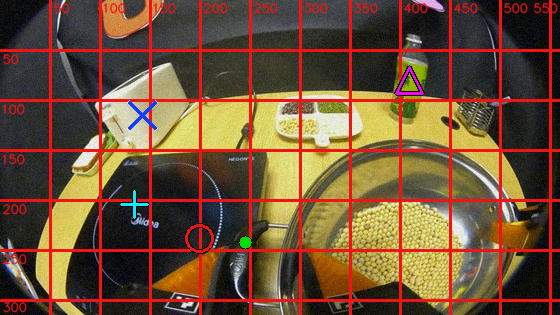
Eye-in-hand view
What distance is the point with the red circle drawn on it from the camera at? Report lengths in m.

roughly 0.170 metres

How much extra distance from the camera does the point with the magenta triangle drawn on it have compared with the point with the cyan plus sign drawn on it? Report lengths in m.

roughly 0.082 metres

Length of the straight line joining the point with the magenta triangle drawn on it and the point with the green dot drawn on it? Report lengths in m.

roughly 0.395 metres

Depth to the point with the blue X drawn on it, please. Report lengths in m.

roughly 0.326 metres

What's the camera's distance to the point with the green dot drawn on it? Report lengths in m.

roughly 0.129 metres

